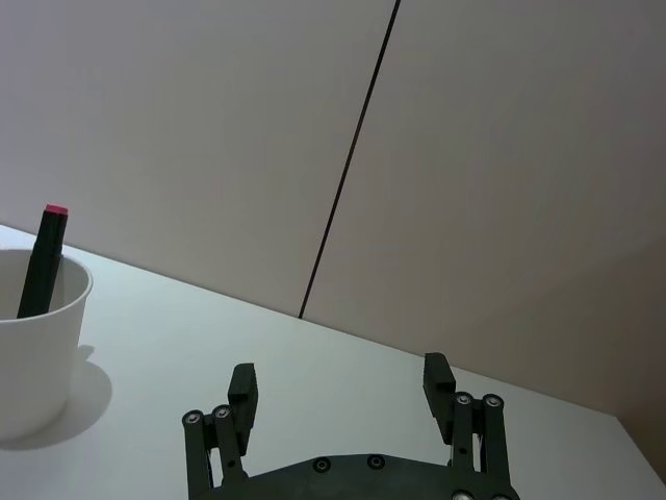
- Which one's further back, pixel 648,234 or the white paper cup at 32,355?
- Pixel 648,234
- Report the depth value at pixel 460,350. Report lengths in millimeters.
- 521mm
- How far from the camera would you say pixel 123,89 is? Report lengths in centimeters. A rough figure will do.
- 44cm
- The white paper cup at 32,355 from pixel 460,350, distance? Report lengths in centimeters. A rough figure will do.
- 45cm
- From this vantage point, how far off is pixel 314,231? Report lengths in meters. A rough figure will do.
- 0.48m
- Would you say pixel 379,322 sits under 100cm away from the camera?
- Yes
